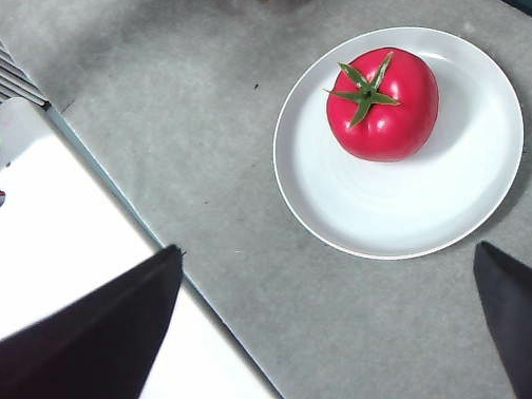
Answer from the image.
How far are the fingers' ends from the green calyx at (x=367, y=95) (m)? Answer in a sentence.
The straight-line distance between the gripper tips and the green calyx at (x=367, y=95) is 0.202 m.

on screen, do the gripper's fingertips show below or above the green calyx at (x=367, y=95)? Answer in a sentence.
The gripper's fingertips appear below the green calyx at (x=367, y=95) in the photo.

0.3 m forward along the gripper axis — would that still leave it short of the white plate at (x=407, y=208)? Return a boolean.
False

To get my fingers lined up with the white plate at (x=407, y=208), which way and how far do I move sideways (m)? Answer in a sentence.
The TCP must translate sideways to align with the white plate at (x=407, y=208), by 0.057 m to the right.

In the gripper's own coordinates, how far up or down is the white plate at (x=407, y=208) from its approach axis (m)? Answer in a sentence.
The up/down offset of the white plate at (x=407, y=208) from the tool axis, in the gripper's frame, is 0.096 m down.

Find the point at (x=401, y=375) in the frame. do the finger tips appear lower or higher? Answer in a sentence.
In the frame, the finger tips appear higher than the point at (x=401, y=375).

